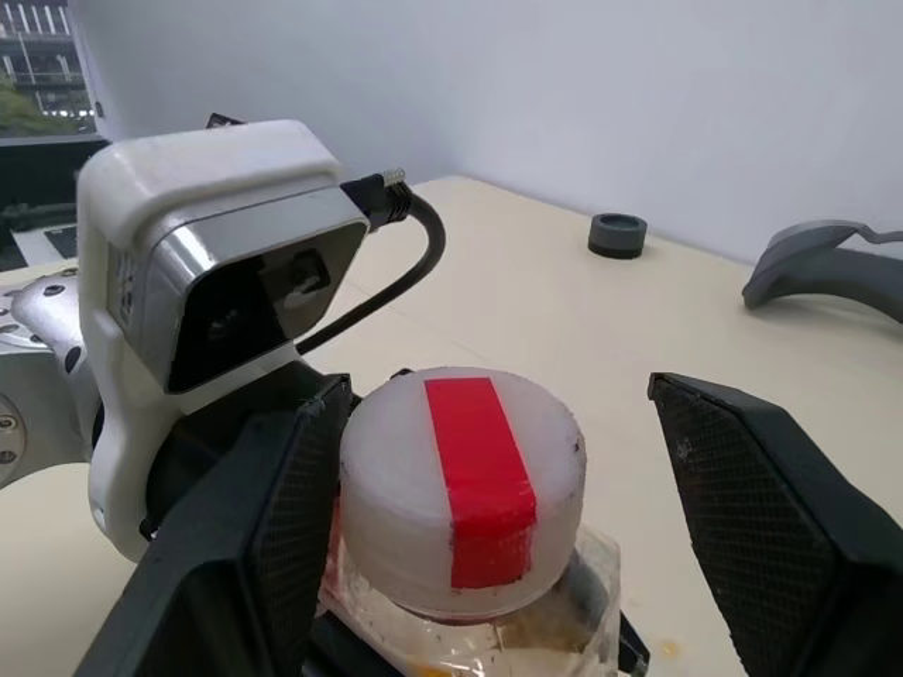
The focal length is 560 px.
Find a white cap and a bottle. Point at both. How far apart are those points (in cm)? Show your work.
White cap: pixel (466, 459), depth ≈ 8.4 cm
Bottle: pixel (466, 570), depth ≈ 8.1 cm
Offset across the image ≈ 1.6 cm
Depth offset = 8.4 - 8.1 = 0.3 cm
Distance = sqrt(offset across the image^2 + depth offset^2) = sqrt(1.6^2 + 0.3^2) = 1.6 cm
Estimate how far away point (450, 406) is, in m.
0.094
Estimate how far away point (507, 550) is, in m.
0.081
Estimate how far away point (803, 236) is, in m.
0.485
